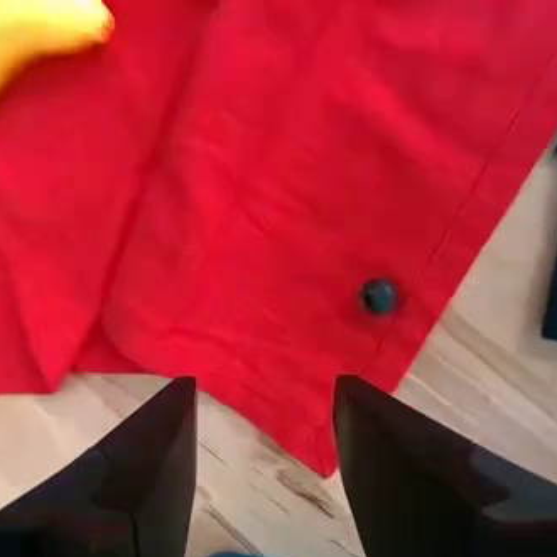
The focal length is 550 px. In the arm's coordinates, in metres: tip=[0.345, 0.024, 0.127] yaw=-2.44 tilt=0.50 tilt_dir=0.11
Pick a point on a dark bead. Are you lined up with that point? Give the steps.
Dark bead: at (378, 299)
Spot straight below the gripper: (376, 325)
Gap right in the picture ≈ 0.002 m
Gap up in the picture ≈ 0.010 m
Picture right, in the arm's axes = (cos(yaw), sin(yaw)) = (cos(-2.44), sin(-2.44)) = (-0.764, -0.645)
Picture up, in the arm's axes = (-sin(yaw), cos(yaw)) = (0.645, -0.764)
Move = gap right · picture right + gap up · picture up = 0.002 · (-0.764, -0.645) + 0.010 · (0.645, -0.764) = (0.005, -0.009) m
New position = tip + move = (0.345, 0.024) + (0.005, -0.009) = (0.350, 0.015) m
Length of the move = √(0.005² + (-0.009)²) = 0.010 m
Lined up (within 0.02 m)? 0.010 < 0.02, so yes
